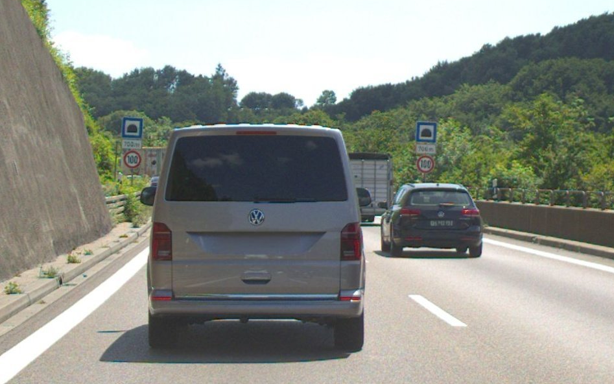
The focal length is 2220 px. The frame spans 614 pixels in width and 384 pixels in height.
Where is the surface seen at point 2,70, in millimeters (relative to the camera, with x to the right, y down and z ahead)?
(-4623, -1831, 33764)

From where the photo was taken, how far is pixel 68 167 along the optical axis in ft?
134

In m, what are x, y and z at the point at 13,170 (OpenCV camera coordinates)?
(-4.12, -0.30, 31.25)

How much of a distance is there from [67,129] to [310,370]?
25574mm

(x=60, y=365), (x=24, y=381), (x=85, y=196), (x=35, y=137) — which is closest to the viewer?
(x=24, y=381)

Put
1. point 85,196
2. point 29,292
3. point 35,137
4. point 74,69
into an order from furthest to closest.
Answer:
point 74,69 > point 85,196 > point 35,137 > point 29,292

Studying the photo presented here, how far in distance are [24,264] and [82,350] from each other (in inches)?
399

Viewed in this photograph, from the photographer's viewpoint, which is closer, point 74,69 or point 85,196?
point 85,196

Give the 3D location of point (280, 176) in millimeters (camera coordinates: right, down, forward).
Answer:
(-214, -125, 18000)

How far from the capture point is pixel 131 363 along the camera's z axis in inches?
707

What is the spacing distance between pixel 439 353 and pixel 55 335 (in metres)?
3.81

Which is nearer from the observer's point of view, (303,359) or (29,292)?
(303,359)

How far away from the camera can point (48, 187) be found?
118 ft

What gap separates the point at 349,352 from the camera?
63.4 ft

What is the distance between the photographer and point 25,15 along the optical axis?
40221mm

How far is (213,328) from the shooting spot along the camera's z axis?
18.4 m

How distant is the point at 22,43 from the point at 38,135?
2120mm

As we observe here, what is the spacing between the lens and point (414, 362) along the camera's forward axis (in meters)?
18.3

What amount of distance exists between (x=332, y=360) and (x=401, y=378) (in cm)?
166

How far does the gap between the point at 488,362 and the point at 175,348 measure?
8.59 feet

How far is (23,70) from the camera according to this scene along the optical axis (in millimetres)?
36842

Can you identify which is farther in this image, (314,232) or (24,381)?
(314,232)

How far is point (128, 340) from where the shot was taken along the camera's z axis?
20391 mm
